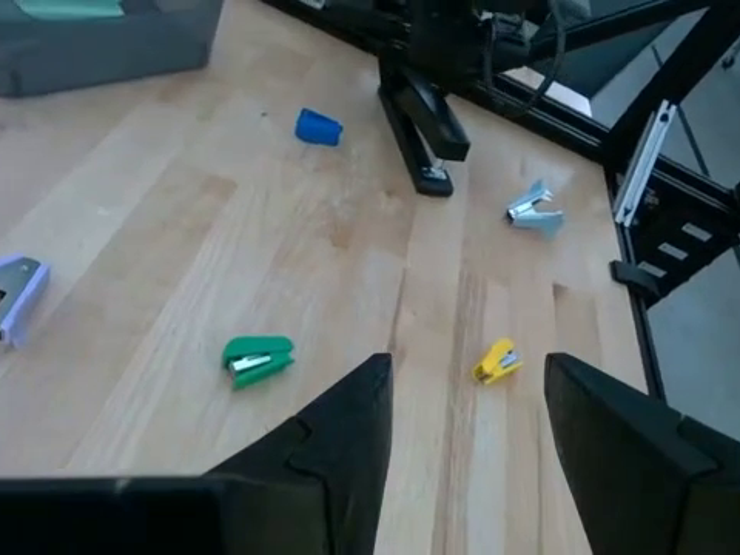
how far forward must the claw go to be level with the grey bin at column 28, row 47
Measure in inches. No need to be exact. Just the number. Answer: 10
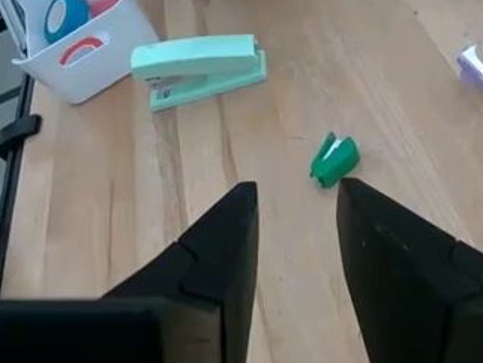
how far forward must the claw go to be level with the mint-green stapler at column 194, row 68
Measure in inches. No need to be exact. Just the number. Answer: 13
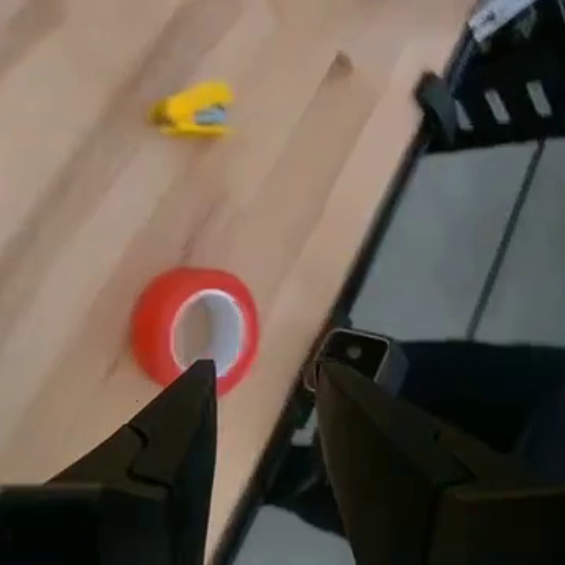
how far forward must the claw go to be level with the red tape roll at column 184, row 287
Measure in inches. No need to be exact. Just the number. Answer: 5
